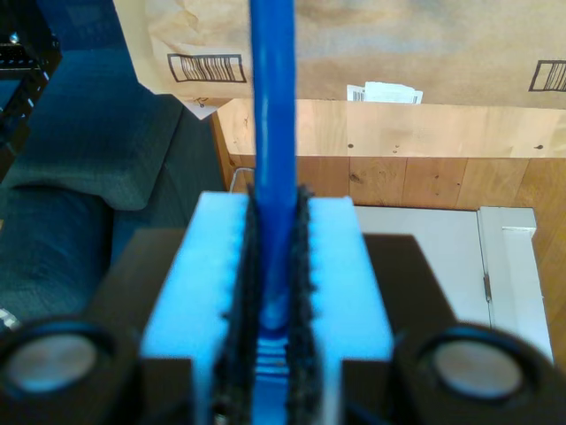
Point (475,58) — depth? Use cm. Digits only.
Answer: 50.3
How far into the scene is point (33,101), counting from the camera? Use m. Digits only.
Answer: 0.590
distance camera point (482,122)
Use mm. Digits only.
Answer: 682
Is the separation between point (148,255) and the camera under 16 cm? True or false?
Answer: True
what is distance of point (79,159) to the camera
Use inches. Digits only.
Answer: 45.3
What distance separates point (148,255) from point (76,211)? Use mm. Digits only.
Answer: 1146
